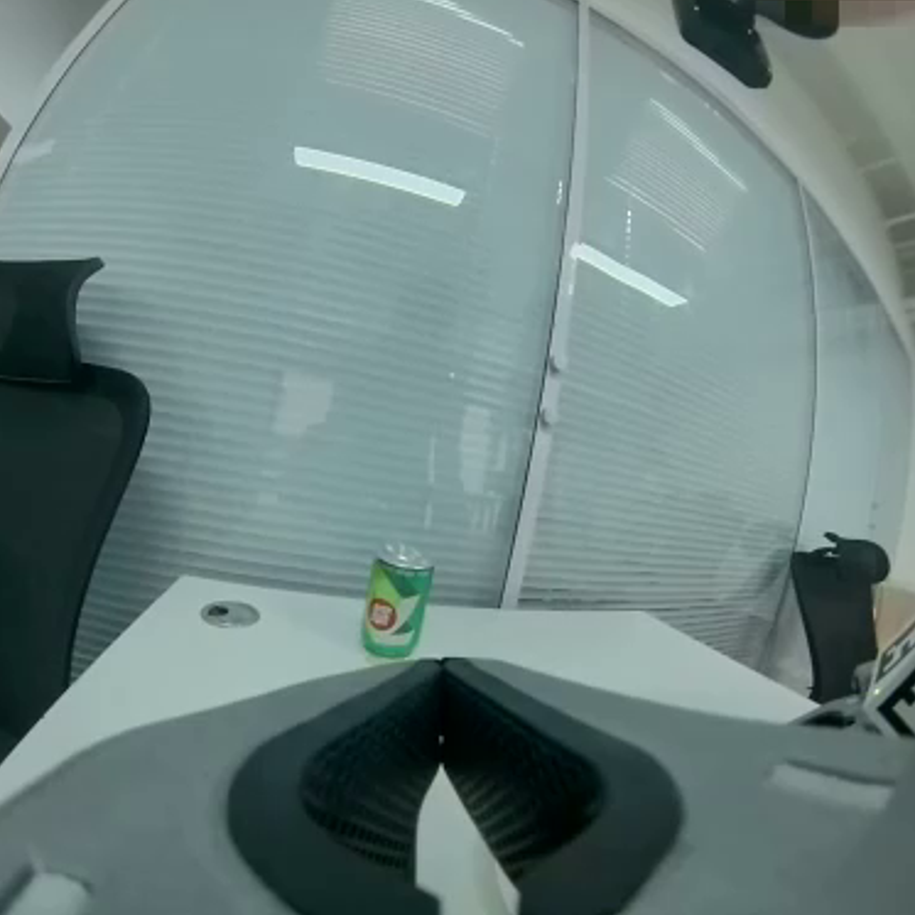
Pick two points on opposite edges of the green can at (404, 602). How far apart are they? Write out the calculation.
True size ~ 6.0 cm
Edge pixels: (368, 596), (426, 607)
Apparent size = sqrt((426 - 368)**2 + (607 - 596)**2) = 59 px
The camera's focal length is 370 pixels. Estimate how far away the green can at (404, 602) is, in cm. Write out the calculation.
Depth = focal length * true size / apparent size = 370 * 6.0 / 59 = 37.6 cm
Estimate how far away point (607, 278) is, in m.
0.638
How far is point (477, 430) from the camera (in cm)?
60.1
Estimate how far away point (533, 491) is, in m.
0.624
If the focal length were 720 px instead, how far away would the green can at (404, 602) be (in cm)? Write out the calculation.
Depth = focal length * true size / apparent size = 720 * 6.0 / 59 = 73.2 cm
